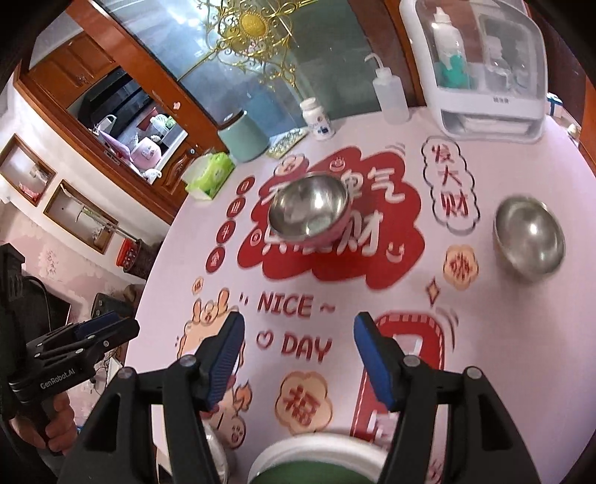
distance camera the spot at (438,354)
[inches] Approx. 8 in
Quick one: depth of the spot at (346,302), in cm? Approx. 29 cm
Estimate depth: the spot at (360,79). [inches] Approx. 16 in
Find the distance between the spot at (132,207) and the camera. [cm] Approx. 132 cm
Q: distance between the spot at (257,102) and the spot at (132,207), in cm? Approx. 135 cm
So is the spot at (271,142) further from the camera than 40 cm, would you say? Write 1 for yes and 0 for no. 1
